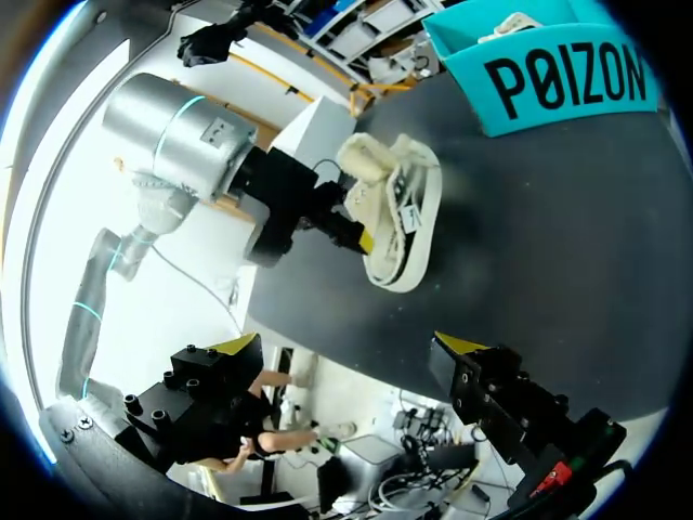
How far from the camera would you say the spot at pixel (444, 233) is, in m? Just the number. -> 0.303
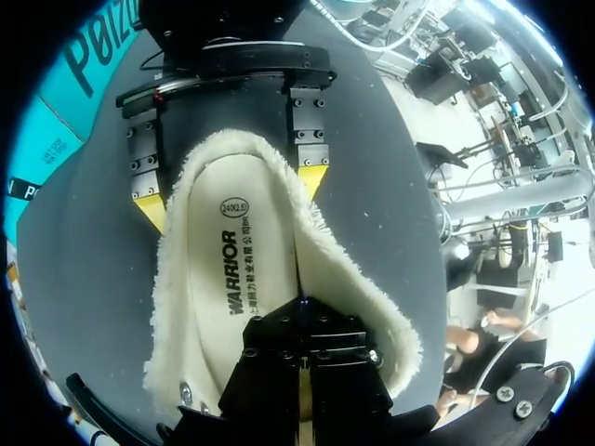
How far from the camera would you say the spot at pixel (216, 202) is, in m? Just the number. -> 0.108
